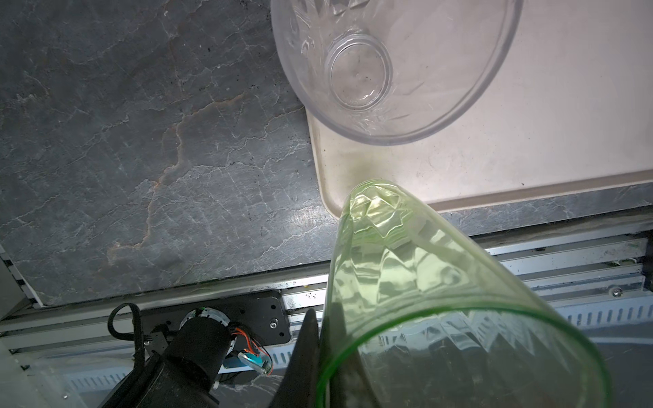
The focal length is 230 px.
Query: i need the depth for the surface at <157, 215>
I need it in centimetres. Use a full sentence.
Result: The image puts the surface at <157, 215> at a depth of 26.3 cm.
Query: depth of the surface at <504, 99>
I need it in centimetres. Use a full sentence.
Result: The distance from the camera to the surface at <504, 99> is 21.0 cm.
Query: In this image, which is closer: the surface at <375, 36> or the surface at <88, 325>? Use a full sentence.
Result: Comparing the surface at <375, 36> with the surface at <88, 325>, the nearer to the camera is the surface at <375, 36>.
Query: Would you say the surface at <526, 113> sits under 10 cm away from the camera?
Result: no
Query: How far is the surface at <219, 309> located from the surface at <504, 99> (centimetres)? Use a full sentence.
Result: Measured in 3D, the distance from the surface at <219, 309> to the surface at <504, 99> is 37.9 cm.
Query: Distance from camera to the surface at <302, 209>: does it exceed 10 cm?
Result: yes
